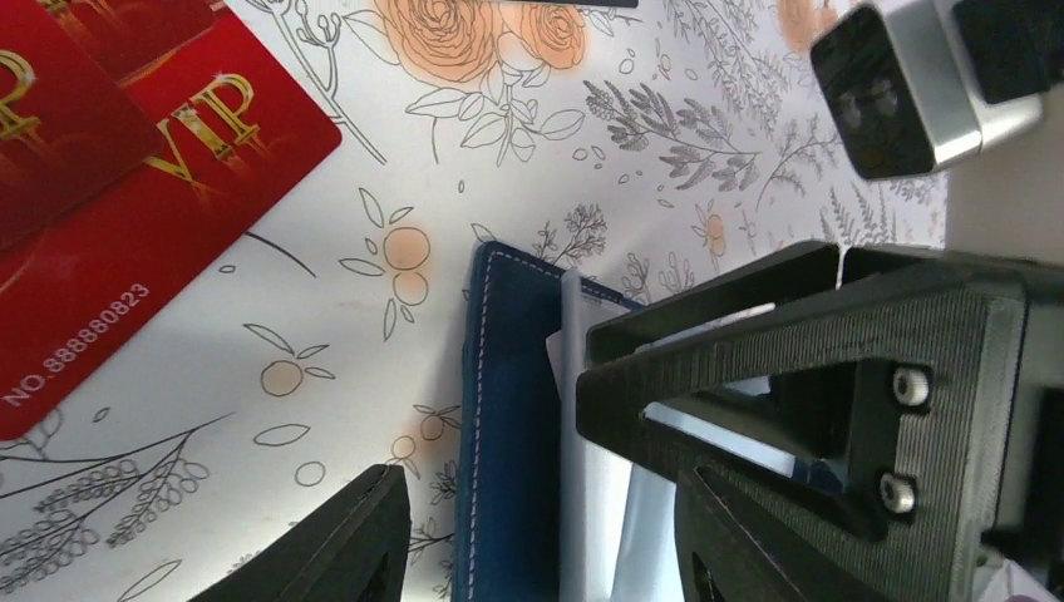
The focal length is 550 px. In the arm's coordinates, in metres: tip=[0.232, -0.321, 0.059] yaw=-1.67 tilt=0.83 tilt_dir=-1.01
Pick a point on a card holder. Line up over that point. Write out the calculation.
Card holder: pixel (511, 404)
Spot straight below the gripper: (405, 444)
Gap right in the picture ≈ 0.031 m
Gap up in the picture ≈ 0.007 m
Picture right, in the arm's axes = (cos(yaw), sin(yaw)) = (cos(-1.67), sin(-1.67)) = (-0.099, -0.995)
Picture up, in the arm's axes = (-sin(yaw), cos(yaw)) = (0.995, -0.099)
Move = gap right × picture right + gap up × picture up = 0.031 × (-0.099, -0.995) + 0.007 × (0.995, -0.099) = (0.004, -0.032) m
Goal = tip + move = (0.232, -0.321) + (0.004, -0.032) = (0.236, -0.353) m
Length of the move = √(0.004² + (-0.032)²) = 0.032 m
Lined up already (within 0.02 m)? 0.032 ≥ 0.02, so no
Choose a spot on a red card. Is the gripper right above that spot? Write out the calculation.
Red card: pixel (94, 275)
Spot straight below the gripper: (405, 444)
Gap right in the picture ≈ -0.061 m
Gap up in the picture ≈ 0.040 m
Picture right, in the arm's axes = (cos(yaw), sin(yaw)) = (cos(-1.67), sin(-1.67)) = (-0.099, -0.995)
Picture up, in the arm's axes = (-sin(yaw), cos(yaw)) = (0.995, -0.099)
Move = gap right × picture right + gap up × picture up = -0.061 × (-0.099, -0.995) + 0.040 × (0.995, -0.099) = (0.046, 0.057) m
Goal = tip + move = (0.232, -0.321) + (0.046, 0.057) = (0.278, -0.264) m
Length of the move = √(0.046² + 0.057²) = 0.073 m
Lined up (within 0.02 m)? 0.073 ≥ 0.02, so no
